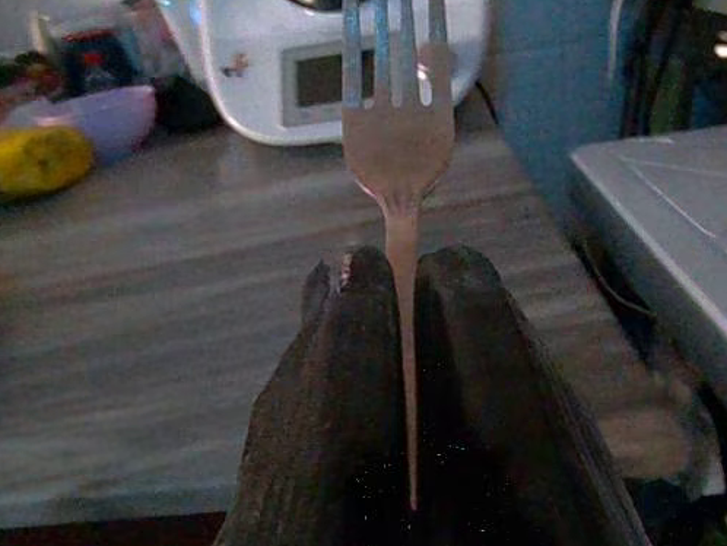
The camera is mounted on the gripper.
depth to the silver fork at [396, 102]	11.8 centimeters
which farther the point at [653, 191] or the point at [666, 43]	the point at [666, 43]
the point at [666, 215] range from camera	34.9 centimeters
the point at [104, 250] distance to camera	43.1 centimeters
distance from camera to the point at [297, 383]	6.7 centimeters
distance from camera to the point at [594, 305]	27.0 centimeters
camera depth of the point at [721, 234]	31.7 centimeters
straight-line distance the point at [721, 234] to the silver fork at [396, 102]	27.4 centimeters
